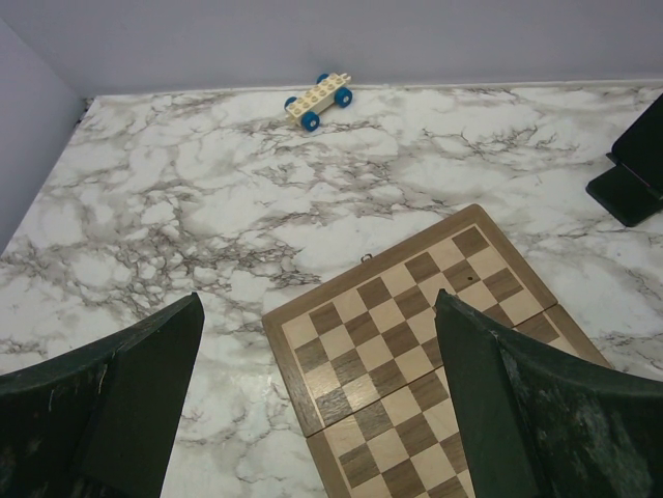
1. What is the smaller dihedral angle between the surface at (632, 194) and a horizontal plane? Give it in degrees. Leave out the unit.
9
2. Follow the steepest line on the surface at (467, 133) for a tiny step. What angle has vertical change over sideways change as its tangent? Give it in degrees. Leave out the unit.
0
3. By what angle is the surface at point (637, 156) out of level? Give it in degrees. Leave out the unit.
55
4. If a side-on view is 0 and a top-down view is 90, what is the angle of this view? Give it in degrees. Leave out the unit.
60
